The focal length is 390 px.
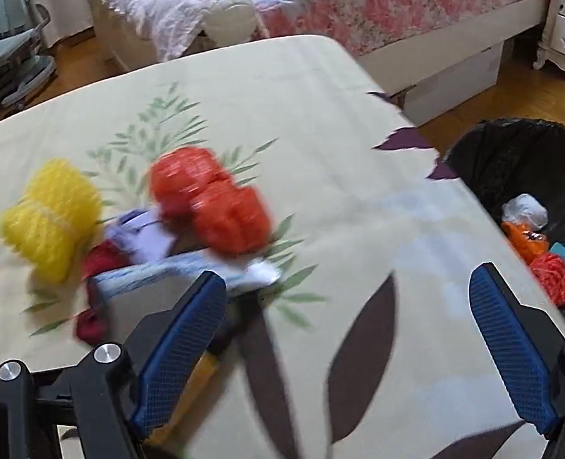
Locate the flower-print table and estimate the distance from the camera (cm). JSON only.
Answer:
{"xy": [354, 203], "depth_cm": 23.3}

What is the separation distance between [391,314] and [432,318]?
2.1 centimetres

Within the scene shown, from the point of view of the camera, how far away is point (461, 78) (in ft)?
4.041

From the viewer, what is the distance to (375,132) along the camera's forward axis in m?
0.276

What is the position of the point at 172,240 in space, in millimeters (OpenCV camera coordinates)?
(-60, 7, 204)

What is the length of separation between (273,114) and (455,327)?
0.213m

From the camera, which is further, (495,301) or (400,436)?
(400,436)

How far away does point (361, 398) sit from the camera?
158 mm

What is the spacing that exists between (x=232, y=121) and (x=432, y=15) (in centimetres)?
87.1

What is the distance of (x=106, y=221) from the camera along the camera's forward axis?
0.241 meters

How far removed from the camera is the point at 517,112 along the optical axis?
4.186ft

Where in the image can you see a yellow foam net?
[50, 219]

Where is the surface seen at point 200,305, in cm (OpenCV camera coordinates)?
(-2.3, 2.2, 10.6)

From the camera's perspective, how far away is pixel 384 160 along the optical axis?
255mm

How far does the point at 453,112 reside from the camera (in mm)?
1305

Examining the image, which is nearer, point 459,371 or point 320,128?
point 459,371

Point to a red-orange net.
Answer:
[209, 200]

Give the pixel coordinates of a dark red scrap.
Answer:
(95, 320)

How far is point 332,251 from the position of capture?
0.211 m

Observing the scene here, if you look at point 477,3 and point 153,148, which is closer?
point 153,148

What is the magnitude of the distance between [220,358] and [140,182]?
0.481 ft
